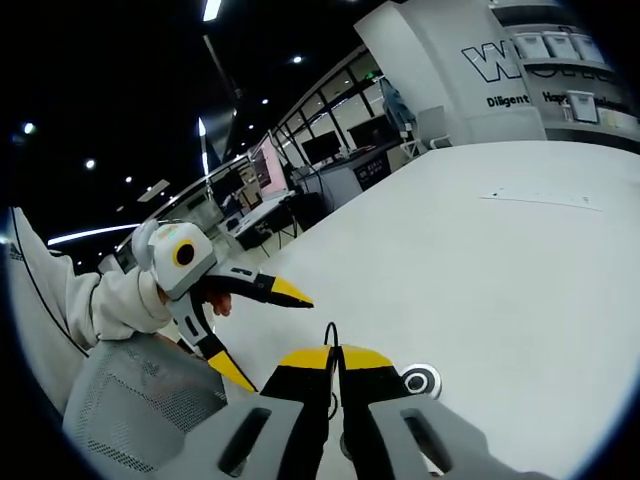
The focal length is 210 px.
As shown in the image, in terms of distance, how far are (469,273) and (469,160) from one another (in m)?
0.566

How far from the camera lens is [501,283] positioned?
18.2 centimetres

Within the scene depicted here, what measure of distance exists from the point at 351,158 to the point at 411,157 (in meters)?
0.707

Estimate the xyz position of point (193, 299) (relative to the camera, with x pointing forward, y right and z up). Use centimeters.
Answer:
(19.2, -14.7, -5.8)

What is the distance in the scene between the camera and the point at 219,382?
0.253 metres

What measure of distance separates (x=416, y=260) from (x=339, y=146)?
262.6 cm

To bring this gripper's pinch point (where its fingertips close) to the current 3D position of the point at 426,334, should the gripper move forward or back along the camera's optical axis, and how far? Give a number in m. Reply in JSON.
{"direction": "forward", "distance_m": 0.065}

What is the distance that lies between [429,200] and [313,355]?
467 millimetres

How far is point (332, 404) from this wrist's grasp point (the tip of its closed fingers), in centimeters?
10.1

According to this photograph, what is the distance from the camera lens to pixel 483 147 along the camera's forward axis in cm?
63.1

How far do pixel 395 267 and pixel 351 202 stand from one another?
1.431 ft

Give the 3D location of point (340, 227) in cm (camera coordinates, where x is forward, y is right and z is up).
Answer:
(55.7, 3.1, 5.0)

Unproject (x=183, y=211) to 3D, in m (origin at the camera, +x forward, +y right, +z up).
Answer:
(4.585, -3.822, 0.923)

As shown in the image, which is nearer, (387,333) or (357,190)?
(387,333)

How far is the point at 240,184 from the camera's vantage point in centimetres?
339.5

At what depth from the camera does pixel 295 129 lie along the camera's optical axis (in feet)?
15.538

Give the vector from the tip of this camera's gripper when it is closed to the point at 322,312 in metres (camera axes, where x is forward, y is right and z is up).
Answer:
(0.174, -0.013, -0.035)

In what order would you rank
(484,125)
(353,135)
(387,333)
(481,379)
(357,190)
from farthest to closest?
(353,135)
(357,190)
(484,125)
(387,333)
(481,379)

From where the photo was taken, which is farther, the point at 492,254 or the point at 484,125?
the point at 484,125

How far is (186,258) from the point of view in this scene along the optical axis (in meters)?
0.178

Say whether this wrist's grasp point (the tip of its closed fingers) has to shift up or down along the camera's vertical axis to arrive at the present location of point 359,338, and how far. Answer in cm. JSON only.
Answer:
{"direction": "down", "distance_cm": 4.6}

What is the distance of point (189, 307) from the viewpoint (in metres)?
0.179

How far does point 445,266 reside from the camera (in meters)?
0.258

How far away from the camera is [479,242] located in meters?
0.257

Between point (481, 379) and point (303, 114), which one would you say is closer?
point (481, 379)

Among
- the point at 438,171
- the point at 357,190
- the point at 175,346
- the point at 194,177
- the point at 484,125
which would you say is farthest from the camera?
the point at 194,177

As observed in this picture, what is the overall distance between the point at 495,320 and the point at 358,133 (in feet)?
11.282
